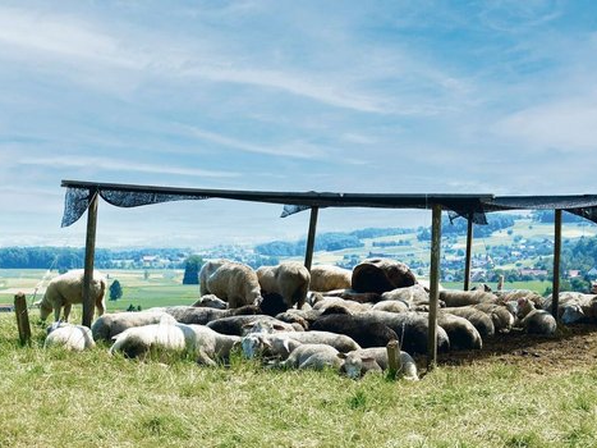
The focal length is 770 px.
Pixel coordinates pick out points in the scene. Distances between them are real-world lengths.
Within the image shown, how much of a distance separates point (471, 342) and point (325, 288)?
911 centimetres

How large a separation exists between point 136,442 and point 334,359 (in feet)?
11.9

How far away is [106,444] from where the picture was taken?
24.3ft

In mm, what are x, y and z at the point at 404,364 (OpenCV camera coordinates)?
(1453, 1917, 10455)

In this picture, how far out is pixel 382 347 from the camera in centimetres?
1167

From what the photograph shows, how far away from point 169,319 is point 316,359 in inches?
141

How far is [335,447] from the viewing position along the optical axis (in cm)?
728

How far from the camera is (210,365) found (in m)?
10.9

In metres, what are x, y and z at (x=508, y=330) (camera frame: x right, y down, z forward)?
(4.32, 2.20, 15.69)

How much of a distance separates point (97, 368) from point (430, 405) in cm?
453

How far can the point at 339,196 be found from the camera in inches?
531

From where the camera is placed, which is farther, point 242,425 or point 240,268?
point 240,268

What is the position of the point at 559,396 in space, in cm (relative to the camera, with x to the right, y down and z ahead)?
(308, 203, 900)

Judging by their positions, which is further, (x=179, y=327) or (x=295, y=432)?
(x=179, y=327)

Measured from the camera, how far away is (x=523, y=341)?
14.2 meters

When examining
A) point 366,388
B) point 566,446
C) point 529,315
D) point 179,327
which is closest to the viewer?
point 566,446

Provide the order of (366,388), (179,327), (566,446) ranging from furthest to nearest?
(179,327) > (366,388) > (566,446)

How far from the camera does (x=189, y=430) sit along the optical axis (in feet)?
25.2

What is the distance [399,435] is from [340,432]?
583mm

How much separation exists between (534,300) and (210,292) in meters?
8.00

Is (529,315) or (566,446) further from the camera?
(529,315)

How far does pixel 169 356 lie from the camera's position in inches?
434

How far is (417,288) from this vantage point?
18.3 m
